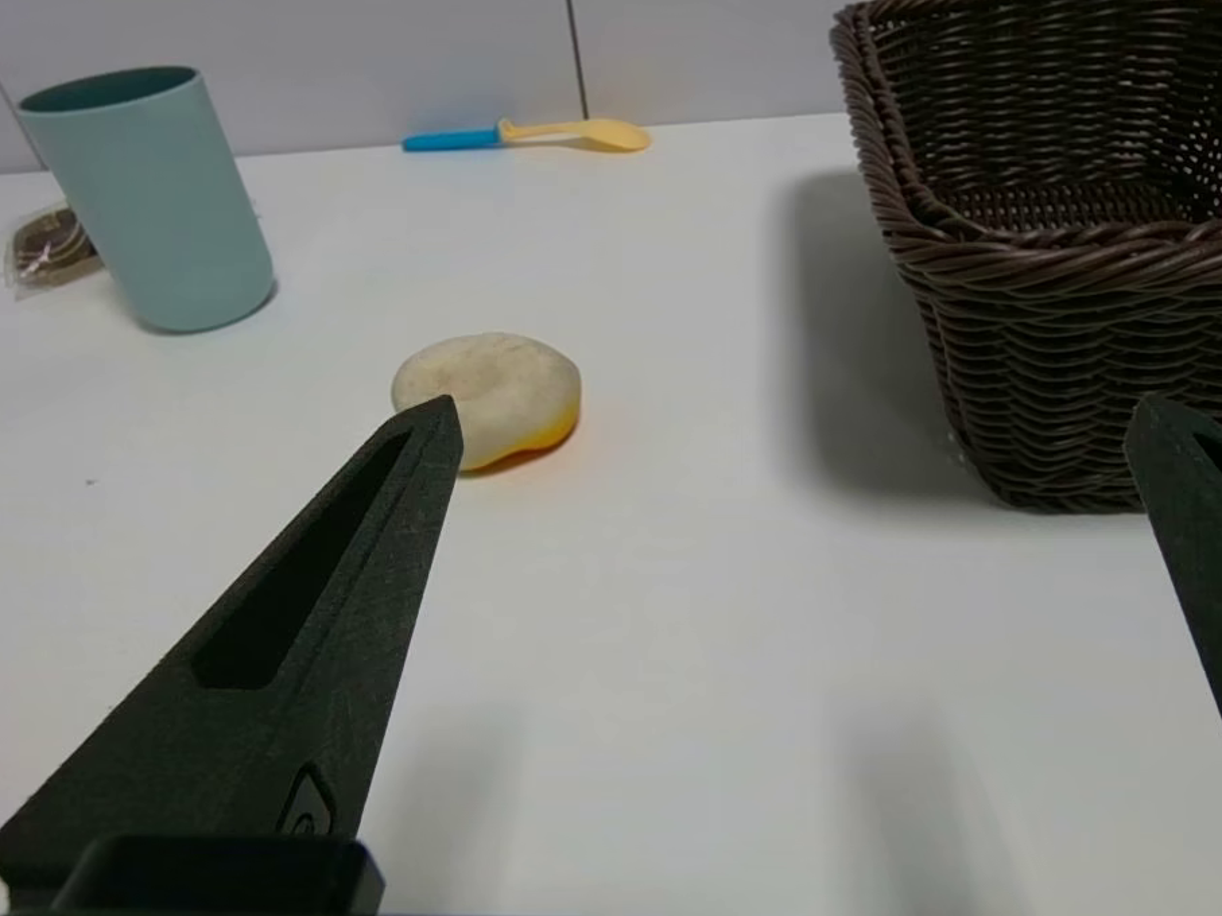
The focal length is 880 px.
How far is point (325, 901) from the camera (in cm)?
6.0
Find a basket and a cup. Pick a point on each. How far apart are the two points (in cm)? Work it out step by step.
Basket: pixel (1221, 187), depth ≈ 41.9 cm
Cup: pixel (124, 129), depth ≈ 35.3 cm
Offset across the image ≈ 48.3 cm
Depth offset = 41.9 − 35.3 = 6.6 cm
Total distance = √(offset across the image² + depth offset²) = √(48.3² + 6.6²) = 48.7 cm
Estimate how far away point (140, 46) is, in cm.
58.3
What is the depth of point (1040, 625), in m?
0.251
